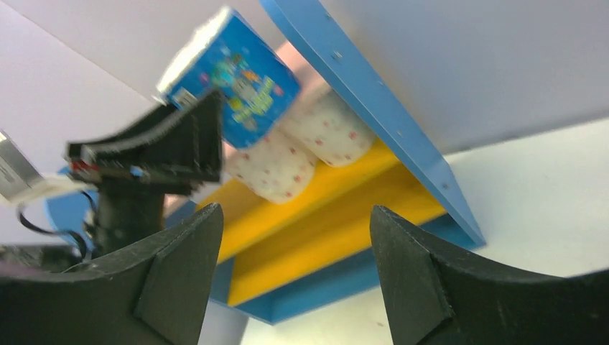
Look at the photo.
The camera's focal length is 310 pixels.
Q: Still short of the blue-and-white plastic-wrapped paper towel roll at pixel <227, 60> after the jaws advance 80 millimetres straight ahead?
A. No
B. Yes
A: B. Yes
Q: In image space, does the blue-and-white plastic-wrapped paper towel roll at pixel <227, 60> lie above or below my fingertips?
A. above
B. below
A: A. above
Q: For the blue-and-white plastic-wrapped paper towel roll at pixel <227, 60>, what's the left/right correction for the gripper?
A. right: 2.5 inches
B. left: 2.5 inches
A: B. left: 2.5 inches
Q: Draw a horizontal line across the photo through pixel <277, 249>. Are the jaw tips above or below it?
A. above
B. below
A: A. above
